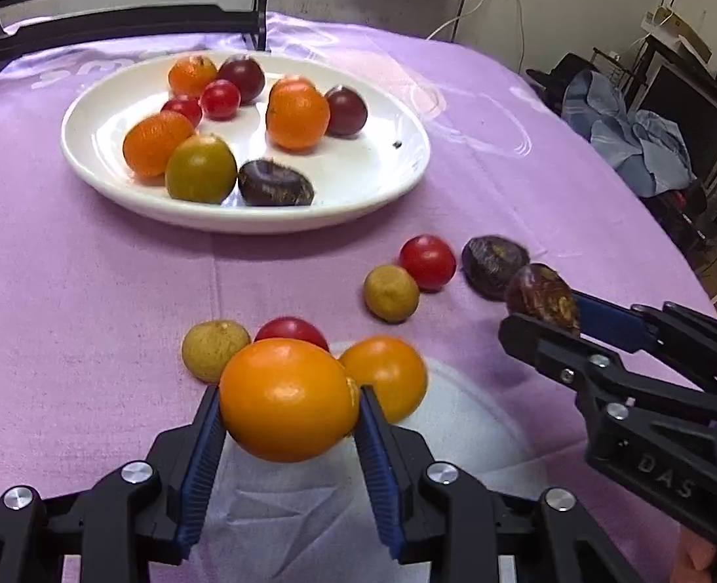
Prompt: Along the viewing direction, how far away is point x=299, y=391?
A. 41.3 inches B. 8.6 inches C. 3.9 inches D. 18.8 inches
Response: C. 3.9 inches

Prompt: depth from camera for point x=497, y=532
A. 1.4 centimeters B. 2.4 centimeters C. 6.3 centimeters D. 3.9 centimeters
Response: C. 6.3 centimeters

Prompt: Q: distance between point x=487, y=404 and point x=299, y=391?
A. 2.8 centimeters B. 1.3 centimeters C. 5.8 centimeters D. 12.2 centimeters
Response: D. 12.2 centimeters

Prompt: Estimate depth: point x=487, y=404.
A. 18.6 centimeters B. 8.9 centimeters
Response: A. 18.6 centimeters

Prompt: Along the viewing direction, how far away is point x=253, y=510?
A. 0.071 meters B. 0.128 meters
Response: B. 0.128 meters

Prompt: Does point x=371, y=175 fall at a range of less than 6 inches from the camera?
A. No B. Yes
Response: A. No

